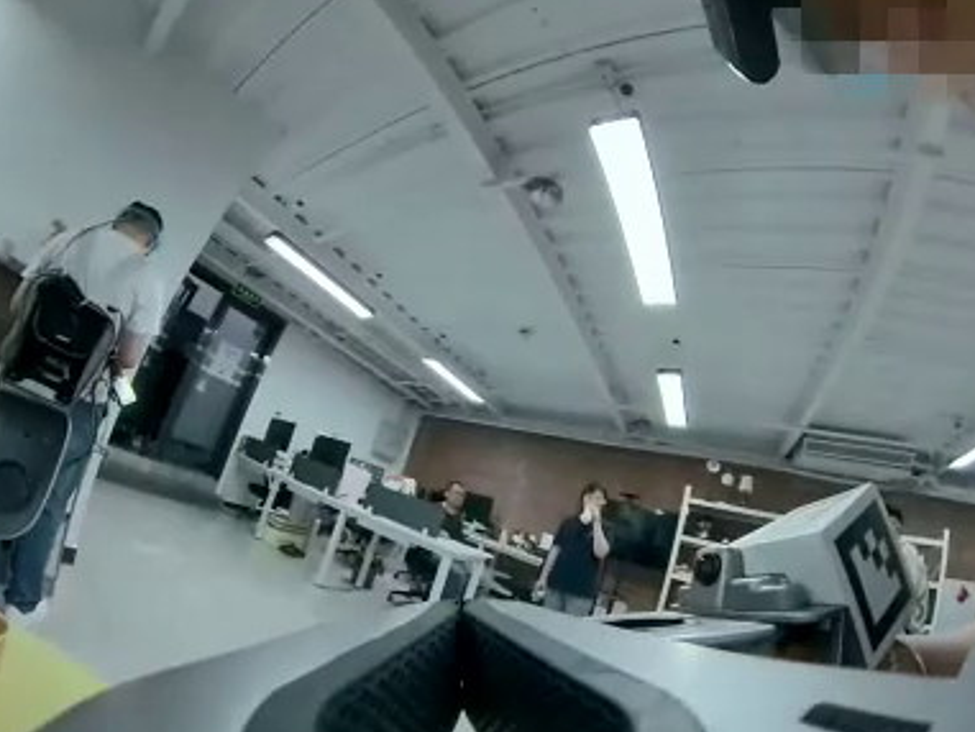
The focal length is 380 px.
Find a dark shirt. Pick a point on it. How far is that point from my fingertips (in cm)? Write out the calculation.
Where the fingertips would meet: at (482, 591), depth ≈ 11.0 cm
Dark shirt: at (577, 564), depth ≈ 256.7 cm
Forward = object depth - fingertip depth = 256.7 - 11.0 = 245.7 cm
Right of the fingertips ≈ 85.2 cm
Down from the fingertips ≈ 101.5 cm
Straight-line distance = sqrt(forward^2 + right^2 + down^2) = sqrt(245.7^2 + 85.2^2 + 101.5^2) = 279.2 cm
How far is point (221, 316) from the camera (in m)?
4.234
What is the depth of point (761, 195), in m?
1.531
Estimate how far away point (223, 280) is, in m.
4.166
